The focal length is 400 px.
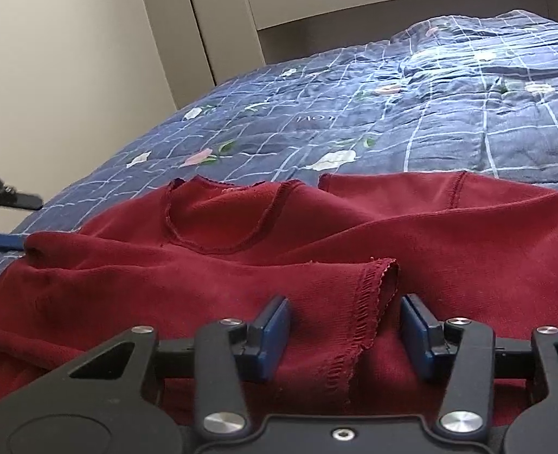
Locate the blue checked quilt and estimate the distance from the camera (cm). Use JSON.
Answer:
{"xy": [556, 117], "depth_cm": 29.5}

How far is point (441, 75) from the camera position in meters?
0.492

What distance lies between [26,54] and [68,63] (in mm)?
209

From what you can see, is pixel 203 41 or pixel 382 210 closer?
pixel 382 210

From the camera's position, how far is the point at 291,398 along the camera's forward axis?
11.4 cm

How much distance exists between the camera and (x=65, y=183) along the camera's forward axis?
4.494 ft

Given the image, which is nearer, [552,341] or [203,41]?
[552,341]

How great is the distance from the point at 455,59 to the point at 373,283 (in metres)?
0.615

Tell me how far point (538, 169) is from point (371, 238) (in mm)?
148

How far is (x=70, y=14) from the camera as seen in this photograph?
1333 millimetres

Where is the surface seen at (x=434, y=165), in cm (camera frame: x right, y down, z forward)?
(11.7, -4.6, 28.8)

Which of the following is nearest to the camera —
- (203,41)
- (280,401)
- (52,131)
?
(280,401)

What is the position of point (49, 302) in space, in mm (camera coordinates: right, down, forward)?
(-130, 42, 198)

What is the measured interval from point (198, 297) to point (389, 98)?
1.462 feet

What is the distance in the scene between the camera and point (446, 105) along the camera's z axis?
40.0 cm

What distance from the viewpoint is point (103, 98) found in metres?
1.538

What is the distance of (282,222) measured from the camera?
0.824 ft

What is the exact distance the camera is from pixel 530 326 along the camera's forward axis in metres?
0.112
